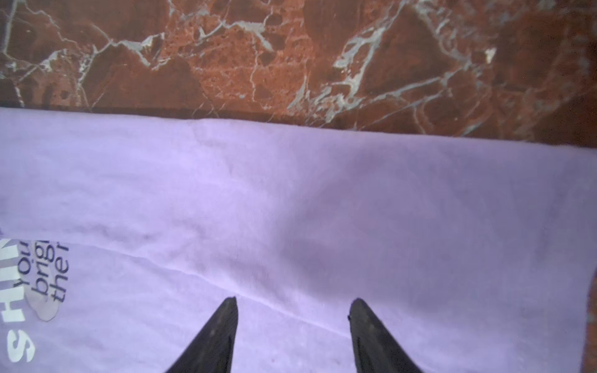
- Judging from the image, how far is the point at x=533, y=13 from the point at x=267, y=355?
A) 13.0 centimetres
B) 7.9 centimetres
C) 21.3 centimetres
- C
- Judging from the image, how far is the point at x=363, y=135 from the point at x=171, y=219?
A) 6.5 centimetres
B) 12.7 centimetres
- B
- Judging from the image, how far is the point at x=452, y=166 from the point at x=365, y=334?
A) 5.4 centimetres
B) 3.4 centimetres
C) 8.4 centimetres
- C
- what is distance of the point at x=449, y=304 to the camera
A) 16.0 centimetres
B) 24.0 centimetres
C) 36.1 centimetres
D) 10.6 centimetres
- D
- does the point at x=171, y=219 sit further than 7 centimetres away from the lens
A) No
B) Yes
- B
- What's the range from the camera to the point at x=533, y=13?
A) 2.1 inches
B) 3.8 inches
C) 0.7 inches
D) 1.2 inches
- B
